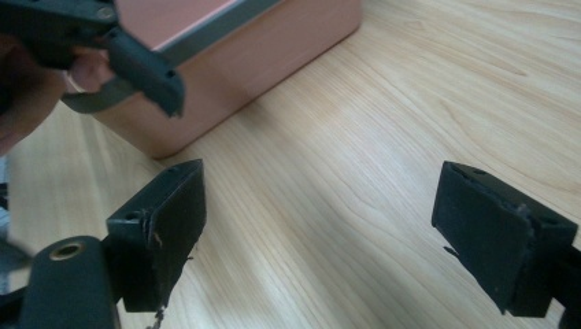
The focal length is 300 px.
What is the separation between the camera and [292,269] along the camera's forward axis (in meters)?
0.186

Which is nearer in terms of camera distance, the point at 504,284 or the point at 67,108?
the point at 504,284

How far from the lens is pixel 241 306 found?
0.181 metres

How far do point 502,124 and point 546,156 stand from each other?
0.032m

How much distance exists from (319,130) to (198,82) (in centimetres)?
10.0

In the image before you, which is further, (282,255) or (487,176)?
(282,255)

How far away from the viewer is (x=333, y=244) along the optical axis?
0.188 meters

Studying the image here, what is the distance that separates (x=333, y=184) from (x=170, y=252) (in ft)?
0.485

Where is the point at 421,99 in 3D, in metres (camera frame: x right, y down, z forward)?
(0.102, -0.051, 0.228)

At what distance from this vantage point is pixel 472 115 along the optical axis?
8.27 inches

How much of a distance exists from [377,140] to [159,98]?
5.91 inches

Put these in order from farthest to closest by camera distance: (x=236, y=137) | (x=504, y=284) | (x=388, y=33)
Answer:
(x=388, y=33) → (x=236, y=137) → (x=504, y=284)

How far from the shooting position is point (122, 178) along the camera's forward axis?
0.851 ft

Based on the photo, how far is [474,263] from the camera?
0.080 metres

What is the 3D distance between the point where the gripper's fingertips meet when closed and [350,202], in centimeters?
9.4

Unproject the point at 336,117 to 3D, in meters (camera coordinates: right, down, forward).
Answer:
(0.038, -0.038, 0.238)

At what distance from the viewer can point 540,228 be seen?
6.2 centimetres

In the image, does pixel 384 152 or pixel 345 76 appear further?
pixel 345 76

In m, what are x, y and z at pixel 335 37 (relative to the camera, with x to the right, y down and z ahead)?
(0.042, -0.118, 0.274)

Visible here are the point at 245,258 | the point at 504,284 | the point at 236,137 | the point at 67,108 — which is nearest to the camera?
the point at 504,284

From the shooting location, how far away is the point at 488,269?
75 millimetres

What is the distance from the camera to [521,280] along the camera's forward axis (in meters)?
0.066

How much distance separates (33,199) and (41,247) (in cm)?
5.9

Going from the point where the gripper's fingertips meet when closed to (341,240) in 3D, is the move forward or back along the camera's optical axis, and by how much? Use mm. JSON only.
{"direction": "forward", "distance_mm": 75}

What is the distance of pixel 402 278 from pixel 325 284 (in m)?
0.044

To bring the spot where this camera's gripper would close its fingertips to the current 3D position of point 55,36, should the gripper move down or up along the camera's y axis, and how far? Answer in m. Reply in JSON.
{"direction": "up", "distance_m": 0.061}

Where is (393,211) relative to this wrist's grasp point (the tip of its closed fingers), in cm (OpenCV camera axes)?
(5.8, 2.1, 7.6)
